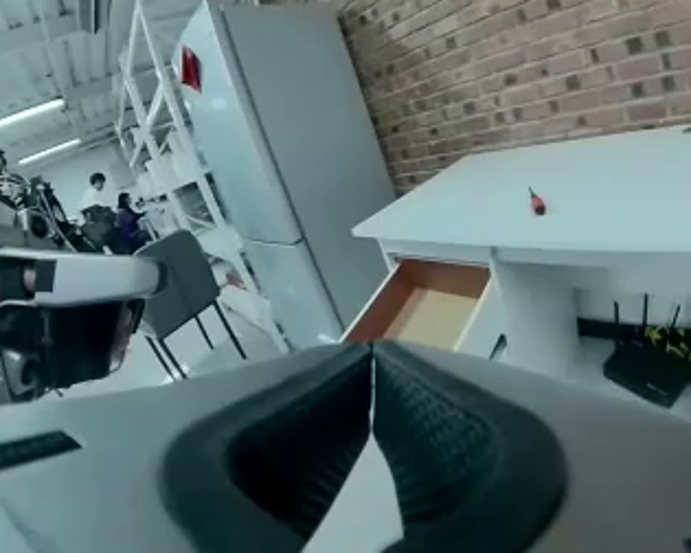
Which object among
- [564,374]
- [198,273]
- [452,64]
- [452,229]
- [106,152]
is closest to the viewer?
[452,229]

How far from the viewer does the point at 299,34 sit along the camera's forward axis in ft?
3.237

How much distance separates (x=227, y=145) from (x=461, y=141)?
0.878 m

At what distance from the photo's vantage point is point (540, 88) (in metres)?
0.784

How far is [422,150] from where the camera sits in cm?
125.1

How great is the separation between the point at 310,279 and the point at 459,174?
0.631 m

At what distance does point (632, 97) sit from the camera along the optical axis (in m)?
0.615

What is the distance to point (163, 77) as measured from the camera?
117.7cm

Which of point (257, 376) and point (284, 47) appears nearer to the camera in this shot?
point (257, 376)

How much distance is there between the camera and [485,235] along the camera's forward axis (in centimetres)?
56.1

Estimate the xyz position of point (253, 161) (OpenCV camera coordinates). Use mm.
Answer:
(-313, -369, 1034)

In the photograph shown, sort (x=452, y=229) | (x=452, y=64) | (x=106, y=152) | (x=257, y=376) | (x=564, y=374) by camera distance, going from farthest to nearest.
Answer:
(x=106, y=152) > (x=564, y=374) > (x=452, y=64) > (x=452, y=229) > (x=257, y=376)

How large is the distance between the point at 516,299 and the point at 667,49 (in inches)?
30.00

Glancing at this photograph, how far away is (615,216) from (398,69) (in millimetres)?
1011

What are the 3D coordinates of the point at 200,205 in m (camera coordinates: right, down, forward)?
(-0.990, -0.444, 2.134)

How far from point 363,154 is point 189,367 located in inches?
67.58

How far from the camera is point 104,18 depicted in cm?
196.1

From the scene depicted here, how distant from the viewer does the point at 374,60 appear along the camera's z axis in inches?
45.30

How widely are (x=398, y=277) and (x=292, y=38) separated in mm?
917

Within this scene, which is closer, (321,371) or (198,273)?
(321,371)

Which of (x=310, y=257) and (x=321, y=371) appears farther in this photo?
(x=310, y=257)

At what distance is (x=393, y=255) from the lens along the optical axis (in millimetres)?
882

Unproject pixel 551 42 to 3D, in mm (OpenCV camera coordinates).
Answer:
(598, -633, 674)
